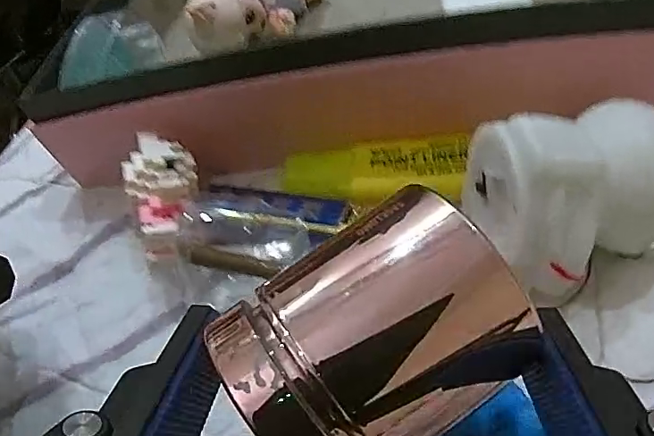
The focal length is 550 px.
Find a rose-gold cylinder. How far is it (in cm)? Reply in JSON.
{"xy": [328, 365], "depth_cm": 8.4}
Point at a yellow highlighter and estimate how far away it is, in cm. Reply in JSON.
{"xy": [368, 171], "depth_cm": 19.3}
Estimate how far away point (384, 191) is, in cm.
18.8
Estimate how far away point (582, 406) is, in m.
0.076
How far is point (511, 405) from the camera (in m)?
0.132
